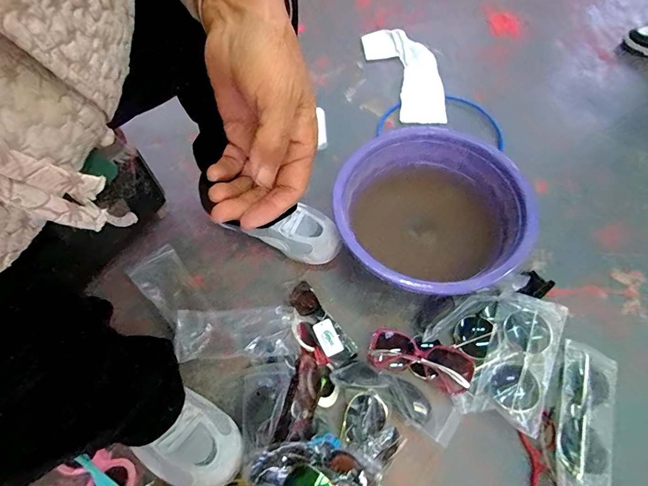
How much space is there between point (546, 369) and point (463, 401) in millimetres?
127

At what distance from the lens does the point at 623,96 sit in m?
0.859

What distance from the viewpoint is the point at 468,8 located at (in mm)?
1117

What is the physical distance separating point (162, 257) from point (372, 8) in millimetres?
861

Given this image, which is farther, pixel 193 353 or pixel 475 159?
pixel 475 159

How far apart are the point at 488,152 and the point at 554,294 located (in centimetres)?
25.5

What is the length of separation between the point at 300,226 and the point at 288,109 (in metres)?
0.394

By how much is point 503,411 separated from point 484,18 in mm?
1068

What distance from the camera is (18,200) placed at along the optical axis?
12.4 cm

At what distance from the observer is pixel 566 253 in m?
0.621

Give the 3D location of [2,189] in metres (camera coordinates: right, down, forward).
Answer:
(-0.106, -0.018, 0.119)

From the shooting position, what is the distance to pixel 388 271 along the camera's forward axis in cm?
49.2

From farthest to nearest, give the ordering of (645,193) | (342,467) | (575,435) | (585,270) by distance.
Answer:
(645,193)
(585,270)
(575,435)
(342,467)

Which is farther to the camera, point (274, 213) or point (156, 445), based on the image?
point (156, 445)

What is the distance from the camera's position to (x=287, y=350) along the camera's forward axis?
51.6cm

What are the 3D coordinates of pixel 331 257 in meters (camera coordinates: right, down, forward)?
(0.012, 0.024, 0.588)

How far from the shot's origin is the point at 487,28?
41.29 inches

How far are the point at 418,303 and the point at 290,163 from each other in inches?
16.18

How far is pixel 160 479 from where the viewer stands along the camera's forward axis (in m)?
0.450

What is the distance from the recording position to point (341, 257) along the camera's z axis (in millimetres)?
629

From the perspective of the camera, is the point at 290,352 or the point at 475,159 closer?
the point at 290,352

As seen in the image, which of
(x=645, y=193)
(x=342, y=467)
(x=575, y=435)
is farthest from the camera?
(x=645, y=193)

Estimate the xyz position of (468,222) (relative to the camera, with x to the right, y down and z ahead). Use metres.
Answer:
(0.247, -0.035, 0.621)
